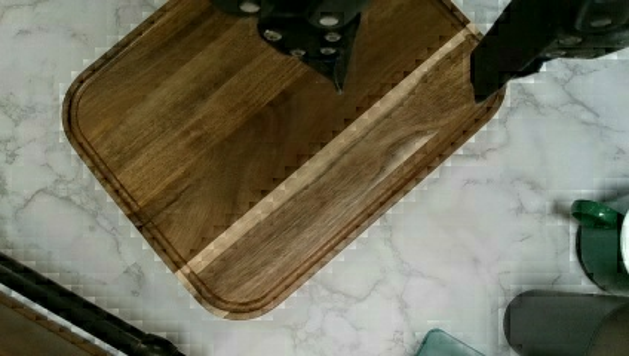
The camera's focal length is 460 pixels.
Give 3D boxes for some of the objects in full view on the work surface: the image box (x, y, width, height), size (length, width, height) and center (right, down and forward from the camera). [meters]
teal glass object: [571, 200, 52, 28]; [0.035, 0.019, 0.048]; [0.264, 0.035, 0.441] m

